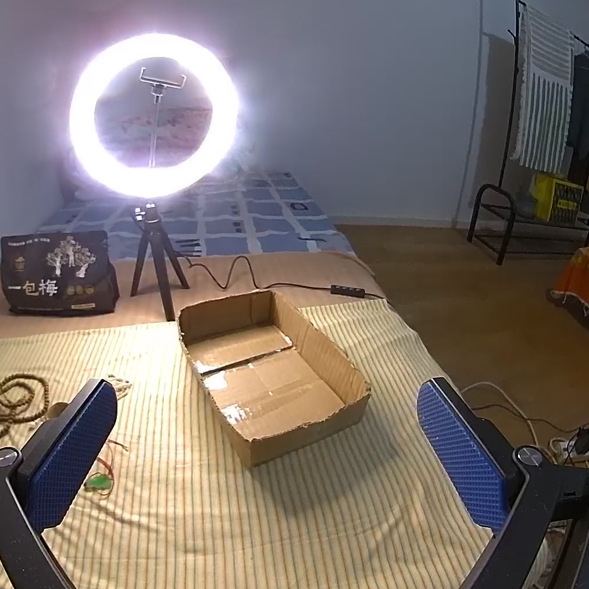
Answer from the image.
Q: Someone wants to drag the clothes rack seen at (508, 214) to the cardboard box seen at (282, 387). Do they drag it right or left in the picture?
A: left
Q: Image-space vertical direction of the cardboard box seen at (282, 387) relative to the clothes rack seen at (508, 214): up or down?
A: down
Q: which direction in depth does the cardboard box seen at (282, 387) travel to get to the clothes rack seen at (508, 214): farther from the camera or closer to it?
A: farther
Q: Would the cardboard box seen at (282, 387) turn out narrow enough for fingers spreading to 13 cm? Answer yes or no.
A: no
